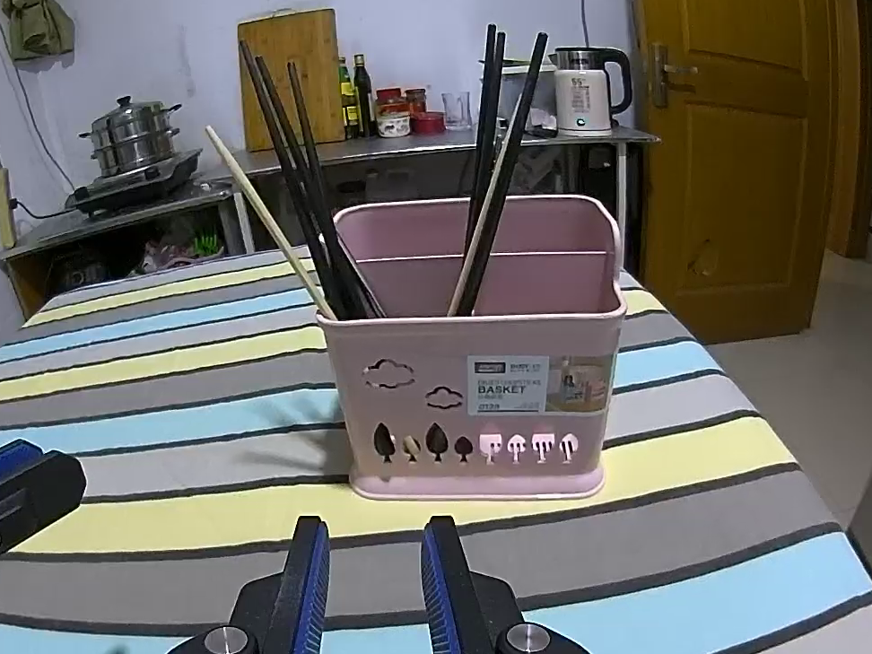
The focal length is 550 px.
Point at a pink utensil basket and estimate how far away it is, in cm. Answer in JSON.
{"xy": [491, 404], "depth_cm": 27.0}
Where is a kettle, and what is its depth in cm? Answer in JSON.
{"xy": [580, 80], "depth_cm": 114.5}
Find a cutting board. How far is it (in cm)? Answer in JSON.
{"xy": [301, 39], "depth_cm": 143.9}
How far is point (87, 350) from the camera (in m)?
0.556
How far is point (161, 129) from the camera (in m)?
1.375
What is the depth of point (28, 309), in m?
1.449
